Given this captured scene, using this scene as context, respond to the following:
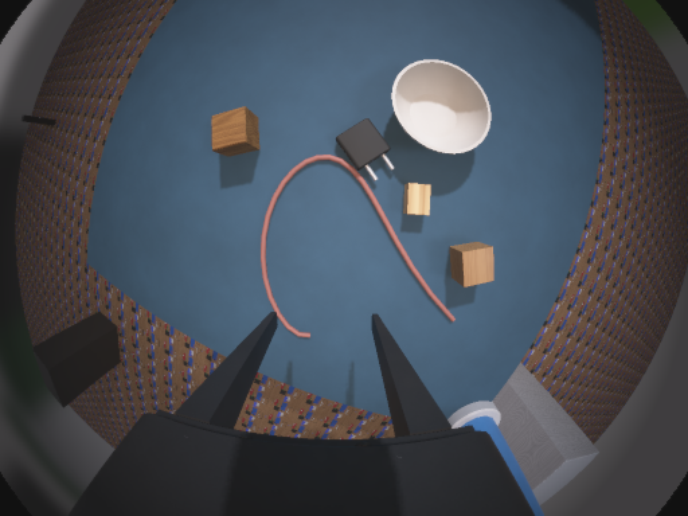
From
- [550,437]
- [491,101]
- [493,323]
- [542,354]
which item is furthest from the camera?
[542,354]

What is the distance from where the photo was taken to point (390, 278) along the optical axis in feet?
0.825

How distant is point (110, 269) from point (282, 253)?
29.3cm

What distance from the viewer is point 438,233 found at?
0.788ft

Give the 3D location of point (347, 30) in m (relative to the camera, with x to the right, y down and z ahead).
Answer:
(0.004, -0.251, 0.198)

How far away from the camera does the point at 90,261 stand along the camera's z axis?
26.6cm

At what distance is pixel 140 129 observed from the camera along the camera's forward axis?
225 mm

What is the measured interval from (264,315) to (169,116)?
27.0cm

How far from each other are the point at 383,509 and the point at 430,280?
23.3 cm

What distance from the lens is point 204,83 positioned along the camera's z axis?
0.701 ft

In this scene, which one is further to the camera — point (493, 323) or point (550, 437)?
point (550, 437)

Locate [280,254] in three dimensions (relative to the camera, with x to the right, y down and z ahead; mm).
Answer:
(-65, -3, 251)

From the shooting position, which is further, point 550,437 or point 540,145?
point 550,437

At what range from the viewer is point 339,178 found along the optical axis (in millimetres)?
233

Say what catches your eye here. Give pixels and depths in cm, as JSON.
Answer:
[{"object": "charger", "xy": [364, 145], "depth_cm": 21.3}, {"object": "block", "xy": [417, 199], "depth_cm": 21.6}, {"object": "bowl", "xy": [441, 106], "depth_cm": 21.0}]

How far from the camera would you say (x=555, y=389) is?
1.330 meters

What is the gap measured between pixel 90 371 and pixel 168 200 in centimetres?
206.9

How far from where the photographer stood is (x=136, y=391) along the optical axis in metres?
1.497
